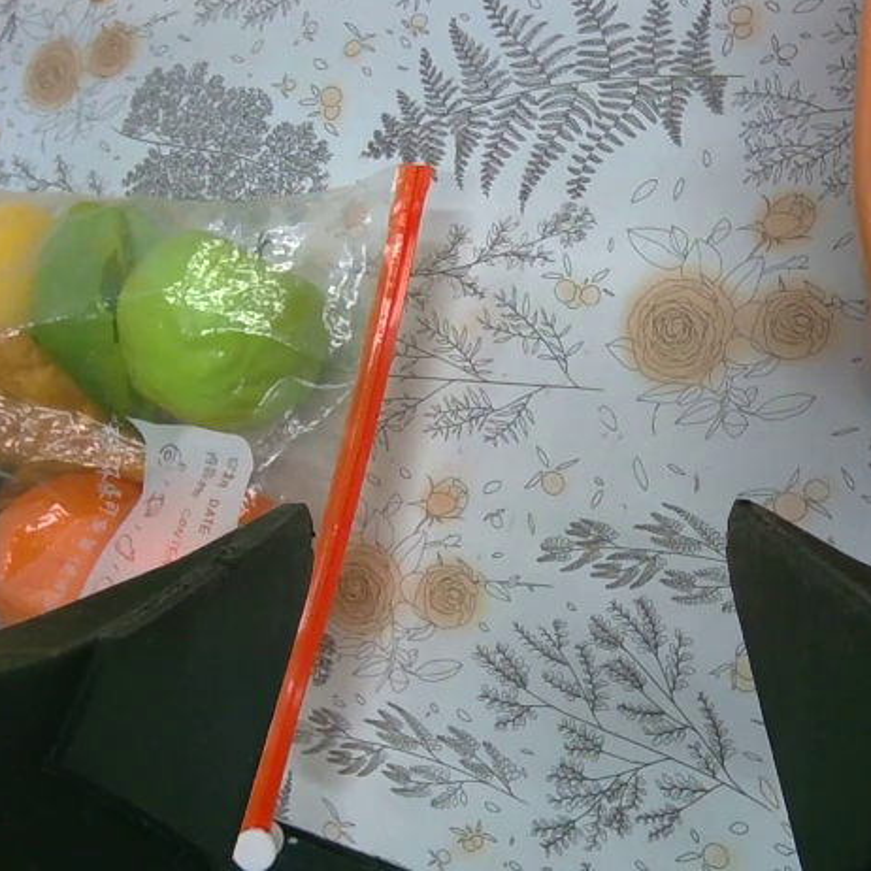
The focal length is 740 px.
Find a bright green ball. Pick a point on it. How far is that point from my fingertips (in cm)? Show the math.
Where the fingertips would meet: at (517, 522), depth ≈ 14.9 cm
Bright green ball: at (219, 328), depth ≈ 26.3 cm
Ahead = object depth − fingertip depth = 26.3 − 14.9 = 11.4 cm
Right of the fingertips ≈ -10.7 cm
Down from the fingertips ≈ -5.4 cm
Total distance = √(ahead² + right² + down²) = √(11.4² + (-10.7)² + (-5.4)²) = 16.5 cm
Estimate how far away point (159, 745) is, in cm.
8.8
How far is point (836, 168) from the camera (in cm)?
27.0
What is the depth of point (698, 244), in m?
0.283
